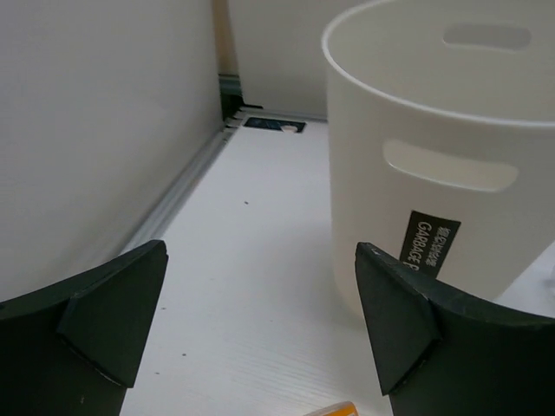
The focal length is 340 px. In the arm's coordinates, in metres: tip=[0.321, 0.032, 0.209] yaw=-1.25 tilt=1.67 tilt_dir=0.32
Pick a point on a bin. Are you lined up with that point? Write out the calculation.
Bin: pixel (442, 84)
Spot straight below the gripper: (280, 396)
Offset right in the image ≈ 0.156 m
Offset up in the image ≈ 0.203 m
Image right, in the arm's axes = (cos(yaw), sin(yaw)) = (cos(-1.25), sin(-1.25)) = (0.315, -0.949)
Image up, in the arm's axes = (-sin(yaw), cos(yaw)) = (0.949, 0.315)
Move = offset right × image right + offset up × image up = 0.156 × (0.315, -0.949) + 0.203 × (0.949, 0.315) = (0.242, -0.084) m
Target = tip + move = (0.321, 0.032) + (0.242, -0.084) = (0.563, -0.052) m
Distance to move = √(0.242² + (-0.084)²) = 0.256 m
Lined up (within 0.02 m)? 0.256 ≥ 0.02, so no
